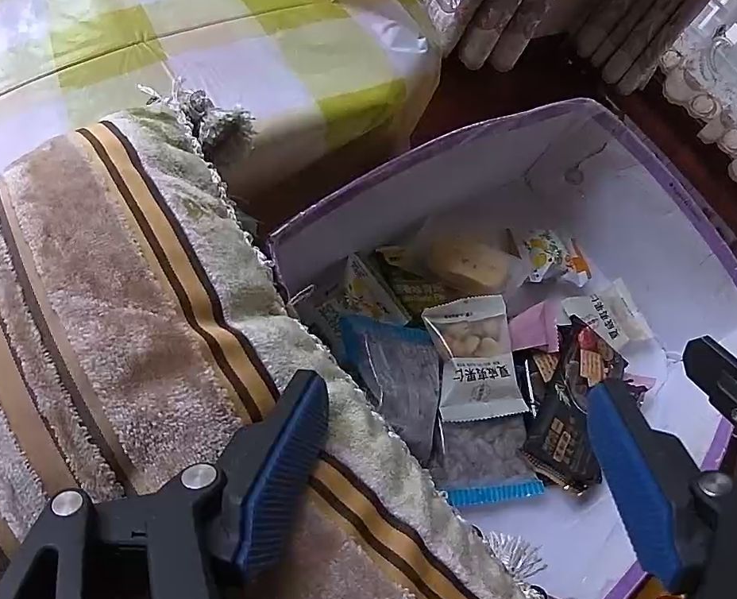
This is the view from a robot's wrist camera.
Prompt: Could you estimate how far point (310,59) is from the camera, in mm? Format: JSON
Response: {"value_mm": 232}

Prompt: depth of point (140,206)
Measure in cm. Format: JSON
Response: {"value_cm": 12.2}

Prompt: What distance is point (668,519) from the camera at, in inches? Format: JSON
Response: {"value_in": 2.5}

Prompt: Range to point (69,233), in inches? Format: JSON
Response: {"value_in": 4.2}

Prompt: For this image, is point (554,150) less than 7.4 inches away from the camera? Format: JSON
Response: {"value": false}

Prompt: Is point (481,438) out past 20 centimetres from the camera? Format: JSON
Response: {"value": true}

